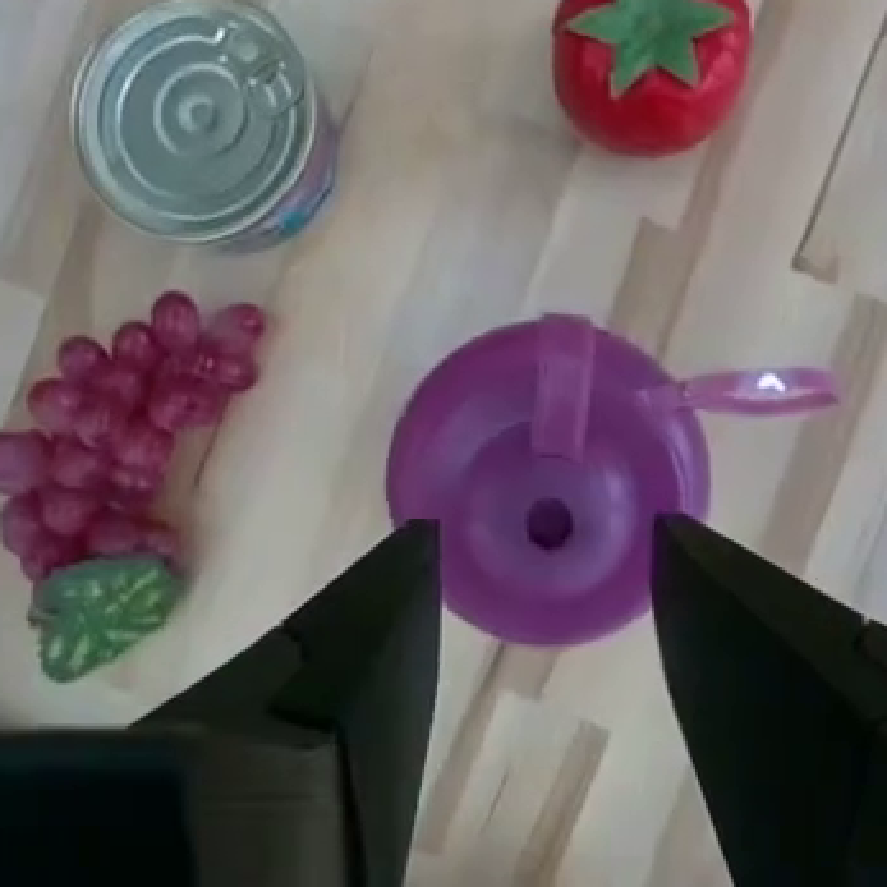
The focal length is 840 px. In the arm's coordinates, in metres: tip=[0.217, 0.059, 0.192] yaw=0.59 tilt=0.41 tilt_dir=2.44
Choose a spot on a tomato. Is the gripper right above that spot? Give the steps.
Tomato: pixel (650, 47)
Where the gripper would land: (568, 544)
Error right in the image ≈ 0.022 m
Error up in the image ≈ 0.136 m
Image right, in the arm's axes = (cos(yaw), sin(yaw)) = (cos(0.59), sin(0.59)) = (0.831, 0.556)
Image up, in the arm's axes = (-sin(yaw), cos(yaw)) = (-0.556, 0.831)
Move = error right · image right + error up · image up = 0.022 · (0.831, 0.556) + 0.136 · (-0.556, 0.831) = (-0.057, 0.125) m
Goal = tip + move = (0.217, 0.059) + (-0.057, 0.125) = (0.160, 0.184) m
Distance to move = √((-0.057)² + 0.125²) = 0.137 m
Lined up (within 0.02 m)? 0.137 ≥ 0.02, so no
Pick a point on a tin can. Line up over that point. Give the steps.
Tin can: pixel (200, 118)
Where the gripper would land: (568, 544)
Error right in the image ≈ -0.126 m
Error up in the image ≈ 0.126 m
Image right, in the arm's axes = (cos(yaw), sin(yaw)) = (cos(0.59), sin(0.59)) = (0.831, 0.556)
Image up, in the arm's axes = (-sin(yaw), cos(yaw)) = (-0.556, 0.831)
Move = error right · image right + error up · image up = -0.126 · (0.831, 0.556) + 0.126 · (-0.556, 0.831) = (-0.175, 0.035) m
Goal = tip + move = (0.217, 0.059) + (-0.175, 0.035) = (0.042, 0.094) m
Distance to move = √((-0.175)² + 0.035²) = 0.178 m
Already lined up (within 0.02 m)? 0.178 ≥ 0.02, so no
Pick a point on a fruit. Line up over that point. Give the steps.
Fruit: pixel (8, 453)
Where the gripper would land: (568, 544)
Error right in the image ≈ -0.185 m
Error up in the image ≈ 0.012 m
Image right, in the arm's axes = (cos(yaw), sin(yaw)) = (cos(0.59), sin(0.59)) = (0.831, 0.556)
Image up, in the arm's axes = (-sin(yaw), cos(yaw)) = (-0.556, 0.831)
Move = error right · image right + error up · image up = -0.185 · (0.831, 0.556) + 0.012 · (-0.556, 0.831) = (-0.160, -0.093) m
Goal = tip + move = (0.217, 0.059) + (-0.160, -0.093) = (0.057, -0.034) m
Distance to move = √((-0.160)² + (-0.093)²) = 0.185 m
Already lined up (within 0.02 m)? 0.185 ≥ 0.02, so no
